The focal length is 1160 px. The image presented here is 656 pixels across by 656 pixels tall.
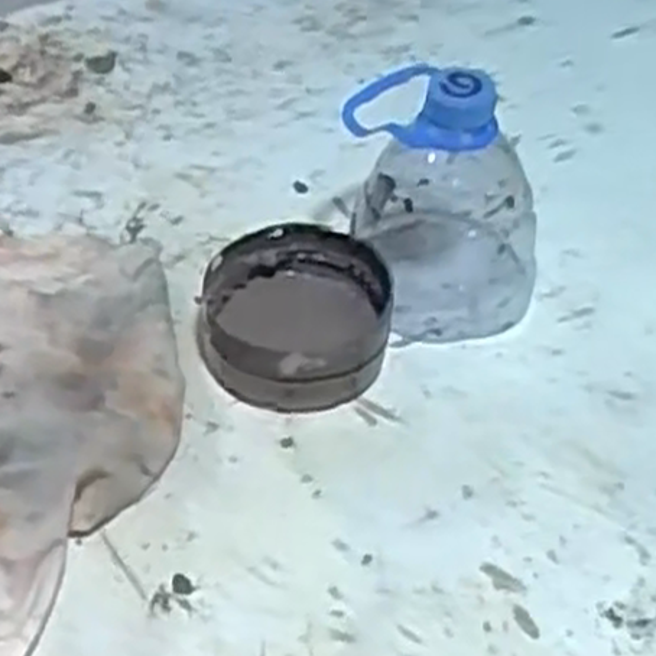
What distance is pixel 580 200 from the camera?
2.291ft

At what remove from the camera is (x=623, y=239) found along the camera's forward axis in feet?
2.223

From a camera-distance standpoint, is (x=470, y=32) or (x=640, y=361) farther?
(x=470, y=32)

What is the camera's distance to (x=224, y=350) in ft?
1.820

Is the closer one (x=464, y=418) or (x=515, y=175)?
(x=464, y=418)

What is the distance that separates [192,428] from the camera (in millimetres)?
550

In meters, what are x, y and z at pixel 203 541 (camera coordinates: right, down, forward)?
(-0.054, 0.092, 0.499)

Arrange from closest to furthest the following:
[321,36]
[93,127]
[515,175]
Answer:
[515,175], [93,127], [321,36]

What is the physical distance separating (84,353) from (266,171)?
0.656ft

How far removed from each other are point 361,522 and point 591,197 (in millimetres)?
287

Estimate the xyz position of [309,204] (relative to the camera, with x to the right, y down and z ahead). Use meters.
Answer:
(-0.011, -0.072, 0.679)

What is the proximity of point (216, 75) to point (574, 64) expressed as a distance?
240 mm

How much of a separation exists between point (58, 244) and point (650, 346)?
319 mm

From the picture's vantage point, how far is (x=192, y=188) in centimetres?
69.3

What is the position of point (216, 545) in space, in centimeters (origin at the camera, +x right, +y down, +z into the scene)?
(-4.8, 9.4, 49.8)

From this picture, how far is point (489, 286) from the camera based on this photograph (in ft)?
1.980

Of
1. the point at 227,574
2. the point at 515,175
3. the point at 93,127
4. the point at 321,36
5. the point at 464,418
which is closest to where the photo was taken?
the point at 227,574

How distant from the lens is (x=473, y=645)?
474mm

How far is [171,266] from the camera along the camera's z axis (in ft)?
2.053

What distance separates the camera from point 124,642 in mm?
461

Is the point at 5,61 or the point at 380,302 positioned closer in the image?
the point at 380,302

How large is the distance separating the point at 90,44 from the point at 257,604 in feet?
1.547
